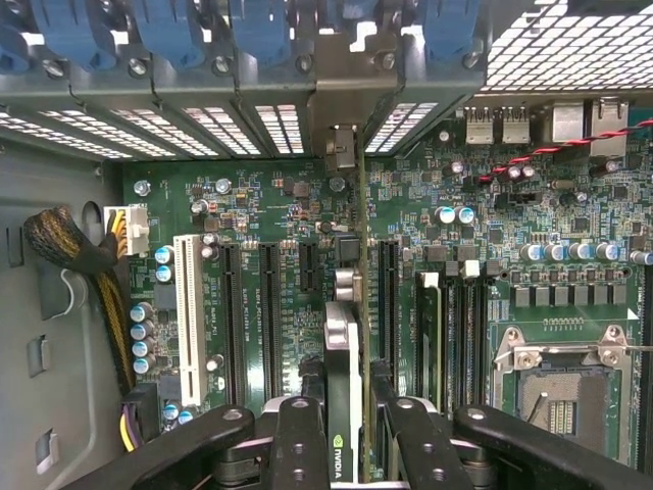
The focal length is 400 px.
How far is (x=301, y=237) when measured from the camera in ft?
0.687

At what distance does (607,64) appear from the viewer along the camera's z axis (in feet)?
0.469

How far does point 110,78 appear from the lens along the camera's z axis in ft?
0.317

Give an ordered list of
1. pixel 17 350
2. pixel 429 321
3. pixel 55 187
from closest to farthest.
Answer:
1. pixel 17 350
2. pixel 55 187
3. pixel 429 321

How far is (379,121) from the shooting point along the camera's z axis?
0.131m

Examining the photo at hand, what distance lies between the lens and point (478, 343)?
213mm

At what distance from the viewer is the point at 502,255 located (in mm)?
212

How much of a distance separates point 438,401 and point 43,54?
21.3cm

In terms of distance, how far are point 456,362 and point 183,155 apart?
175mm

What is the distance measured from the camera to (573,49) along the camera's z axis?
5.07 inches

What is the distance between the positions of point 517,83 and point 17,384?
0.221 meters

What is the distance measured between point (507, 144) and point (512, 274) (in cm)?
6.8

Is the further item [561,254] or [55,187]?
[561,254]

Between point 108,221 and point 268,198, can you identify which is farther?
point 268,198

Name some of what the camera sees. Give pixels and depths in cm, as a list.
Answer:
- gpu (341, 337): 13.4 cm
- green motherboard (254, 203): 20.8 cm
- CPU socket (560, 398): 21.6 cm

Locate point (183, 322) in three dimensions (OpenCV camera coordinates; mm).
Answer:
(-70, 36, 198)

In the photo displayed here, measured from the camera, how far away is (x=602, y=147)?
17.9cm

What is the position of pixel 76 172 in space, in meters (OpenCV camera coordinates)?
(-0.111, -0.035, 0.177)
